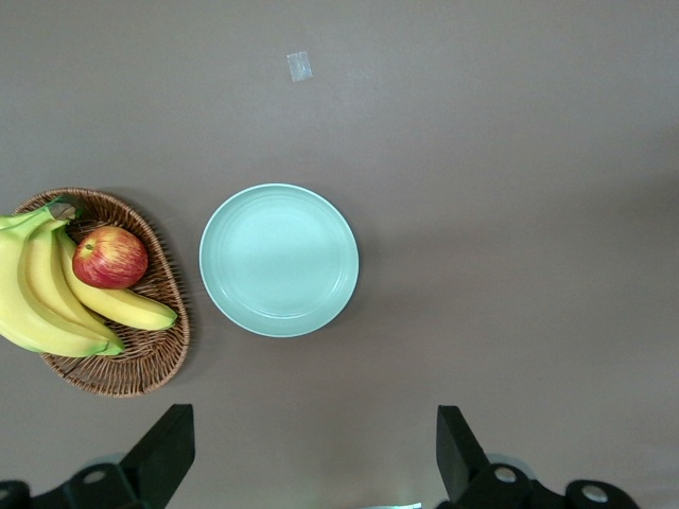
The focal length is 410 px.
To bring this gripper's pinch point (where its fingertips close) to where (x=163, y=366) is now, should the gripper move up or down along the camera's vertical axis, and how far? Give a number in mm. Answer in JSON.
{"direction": "down", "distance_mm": 81}

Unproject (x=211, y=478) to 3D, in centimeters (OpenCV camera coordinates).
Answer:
(-19.9, 33.3, 61.8)

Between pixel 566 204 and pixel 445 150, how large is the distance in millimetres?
171

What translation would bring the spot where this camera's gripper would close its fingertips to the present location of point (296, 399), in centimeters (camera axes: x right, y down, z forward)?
(-5.6, 13.7, 42.1)

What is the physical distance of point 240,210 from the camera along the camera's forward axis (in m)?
0.510

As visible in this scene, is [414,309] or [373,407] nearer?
[414,309]

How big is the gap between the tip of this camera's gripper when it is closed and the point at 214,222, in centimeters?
38.4

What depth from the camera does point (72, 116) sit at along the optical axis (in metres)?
0.492

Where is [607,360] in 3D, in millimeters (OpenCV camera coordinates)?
(370, 141, 570)

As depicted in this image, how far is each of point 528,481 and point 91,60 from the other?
0.583 meters

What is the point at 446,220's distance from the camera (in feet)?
1.717

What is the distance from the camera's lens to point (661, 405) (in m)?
0.586

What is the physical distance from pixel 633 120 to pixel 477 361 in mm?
360

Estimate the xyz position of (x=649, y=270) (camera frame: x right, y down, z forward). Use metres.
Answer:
(0.407, 0.016, 0.540)

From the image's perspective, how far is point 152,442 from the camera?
0.120 metres

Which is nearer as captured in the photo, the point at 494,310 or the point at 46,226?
the point at 46,226

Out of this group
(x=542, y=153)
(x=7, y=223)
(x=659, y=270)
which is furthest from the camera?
(x=659, y=270)

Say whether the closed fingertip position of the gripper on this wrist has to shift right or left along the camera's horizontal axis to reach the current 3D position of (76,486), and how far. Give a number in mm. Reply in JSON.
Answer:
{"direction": "left", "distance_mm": 55}

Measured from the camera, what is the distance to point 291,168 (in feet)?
1.666

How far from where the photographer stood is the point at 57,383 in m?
0.578

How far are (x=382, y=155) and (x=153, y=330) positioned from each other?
380 millimetres

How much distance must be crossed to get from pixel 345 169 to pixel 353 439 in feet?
1.271

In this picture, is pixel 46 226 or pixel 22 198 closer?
pixel 46 226

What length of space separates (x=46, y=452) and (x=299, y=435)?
0.379 metres

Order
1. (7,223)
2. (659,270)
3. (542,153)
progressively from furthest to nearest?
(659,270) → (542,153) → (7,223)

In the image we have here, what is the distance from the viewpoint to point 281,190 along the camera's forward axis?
1.639 ft

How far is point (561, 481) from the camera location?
2.025ft
